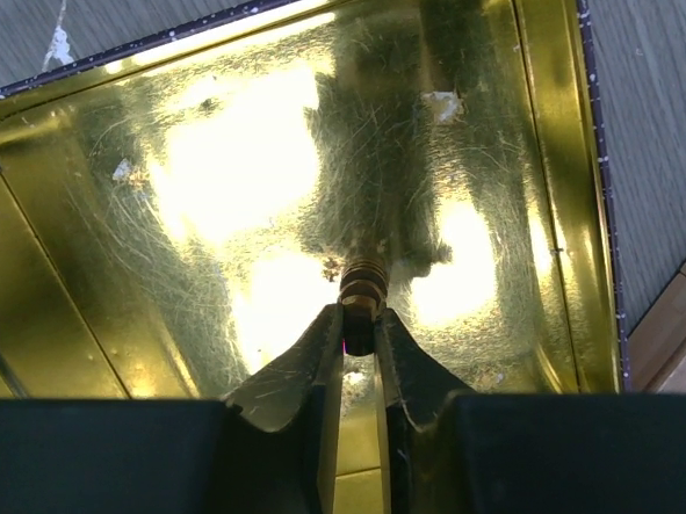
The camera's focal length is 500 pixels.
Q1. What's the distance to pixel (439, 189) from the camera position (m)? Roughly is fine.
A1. 0.16 m

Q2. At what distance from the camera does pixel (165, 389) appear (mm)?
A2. 197 mm

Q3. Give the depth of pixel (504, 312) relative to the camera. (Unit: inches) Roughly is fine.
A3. 7 in

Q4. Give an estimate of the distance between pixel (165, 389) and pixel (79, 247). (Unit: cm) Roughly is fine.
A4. 6 cm

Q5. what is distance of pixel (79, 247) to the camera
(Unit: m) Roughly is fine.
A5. 0.18 m

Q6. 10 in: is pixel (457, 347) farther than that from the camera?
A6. no

